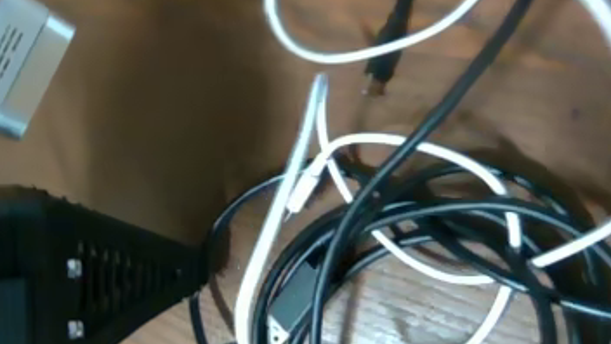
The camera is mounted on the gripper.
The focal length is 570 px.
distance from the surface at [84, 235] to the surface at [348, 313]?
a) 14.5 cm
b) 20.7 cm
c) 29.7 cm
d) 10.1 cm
d
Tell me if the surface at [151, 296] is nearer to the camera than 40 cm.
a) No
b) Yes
b
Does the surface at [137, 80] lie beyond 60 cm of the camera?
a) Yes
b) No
b
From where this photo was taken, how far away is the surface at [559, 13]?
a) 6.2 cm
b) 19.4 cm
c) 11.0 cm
b
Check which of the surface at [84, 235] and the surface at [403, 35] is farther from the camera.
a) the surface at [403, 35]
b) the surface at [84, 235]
a
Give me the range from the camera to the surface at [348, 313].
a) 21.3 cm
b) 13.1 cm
a
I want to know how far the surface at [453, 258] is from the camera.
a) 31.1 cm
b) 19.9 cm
b
